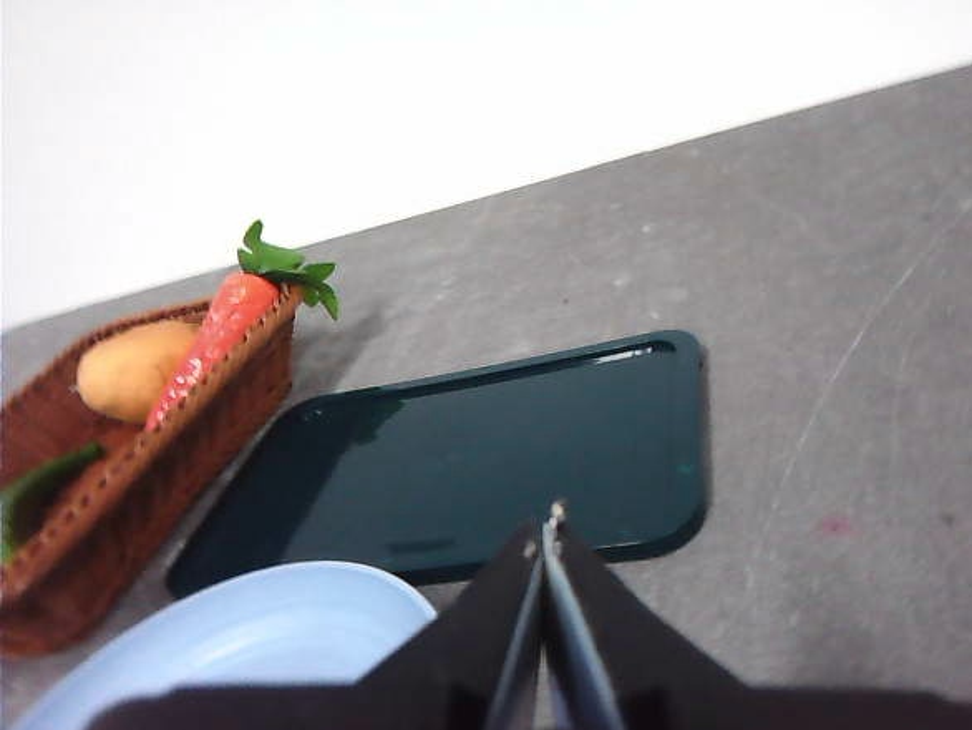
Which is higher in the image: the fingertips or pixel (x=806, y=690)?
The fingertips.

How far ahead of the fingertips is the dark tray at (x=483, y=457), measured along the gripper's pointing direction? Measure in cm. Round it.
24 centimeters.

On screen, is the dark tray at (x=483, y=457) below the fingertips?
No.

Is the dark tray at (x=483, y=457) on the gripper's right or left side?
Left.

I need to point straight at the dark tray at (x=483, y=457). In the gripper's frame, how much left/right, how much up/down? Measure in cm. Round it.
Left: 3 centimeters, down: 9 centimeters.

